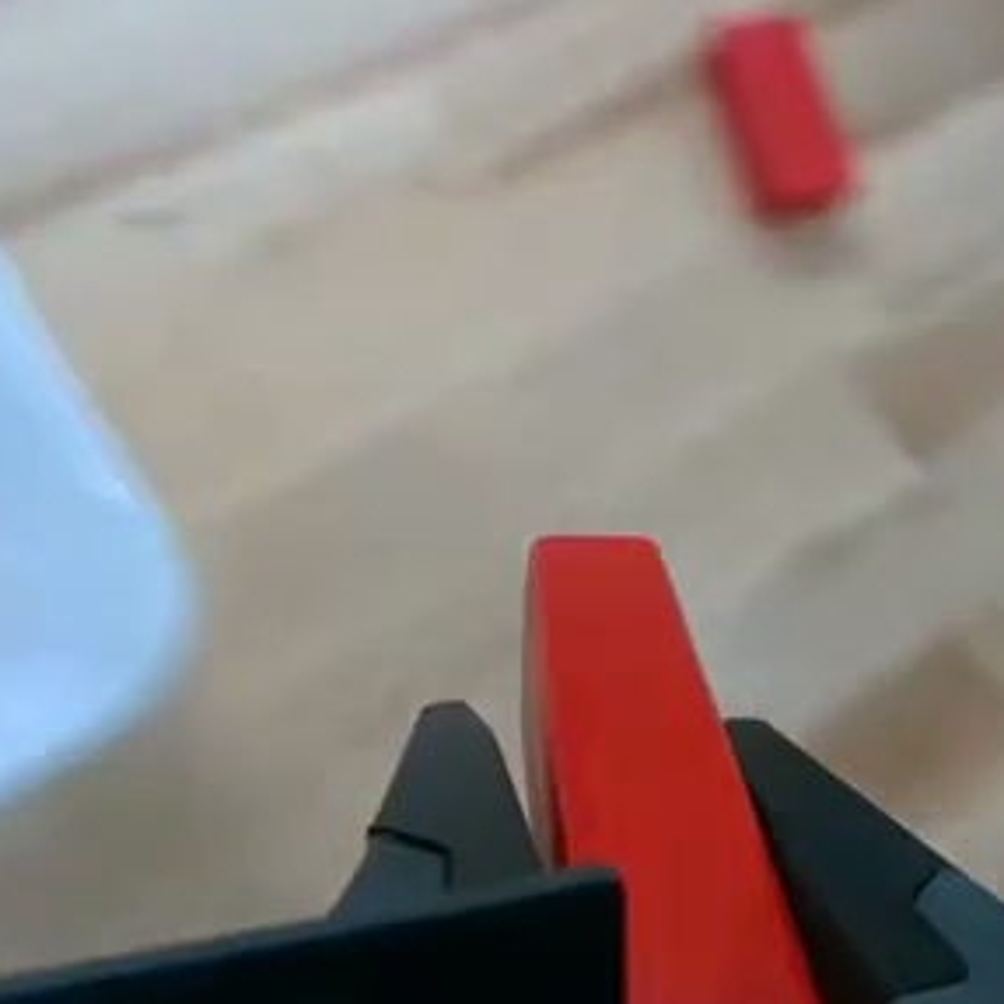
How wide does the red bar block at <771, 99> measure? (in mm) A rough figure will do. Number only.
33
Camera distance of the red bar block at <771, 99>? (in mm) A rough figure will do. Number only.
339
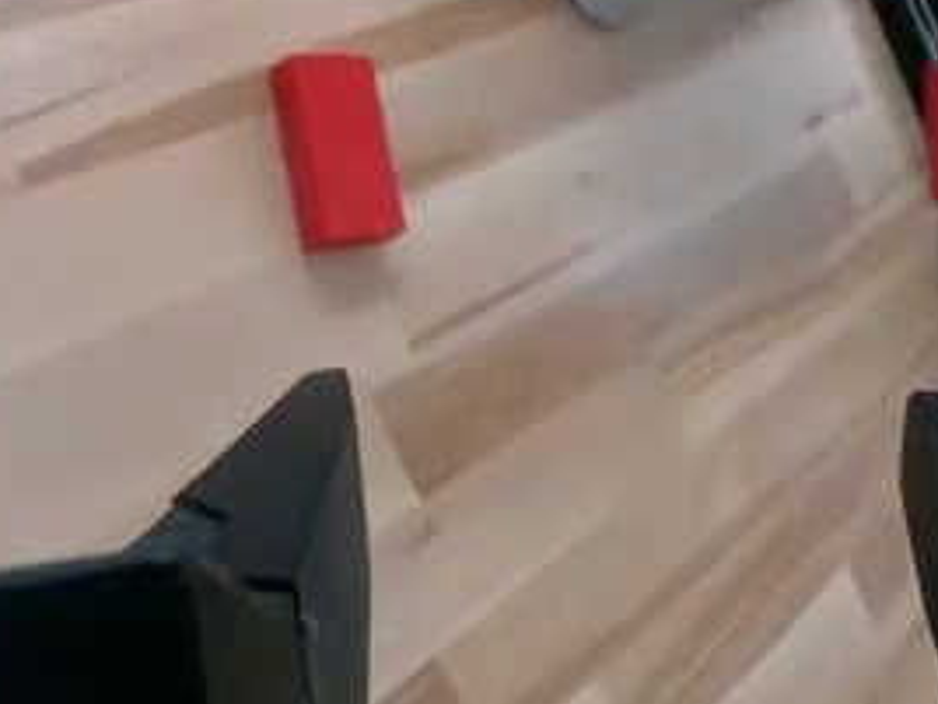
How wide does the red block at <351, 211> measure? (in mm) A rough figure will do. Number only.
33
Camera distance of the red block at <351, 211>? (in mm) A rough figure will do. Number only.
354
